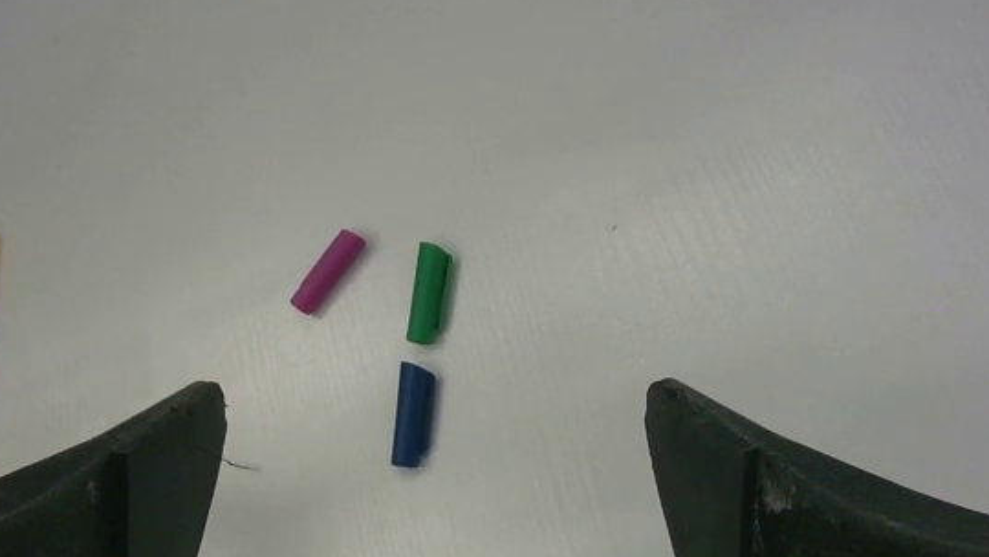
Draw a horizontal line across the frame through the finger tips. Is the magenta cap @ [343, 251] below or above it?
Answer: above
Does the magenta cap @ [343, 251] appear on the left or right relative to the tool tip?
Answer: left
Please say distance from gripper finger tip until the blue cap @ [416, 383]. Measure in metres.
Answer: around 0.138 m
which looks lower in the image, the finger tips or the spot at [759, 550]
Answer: the spot at [759, 550]
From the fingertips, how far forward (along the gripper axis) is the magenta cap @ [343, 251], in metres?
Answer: around 0.138 m
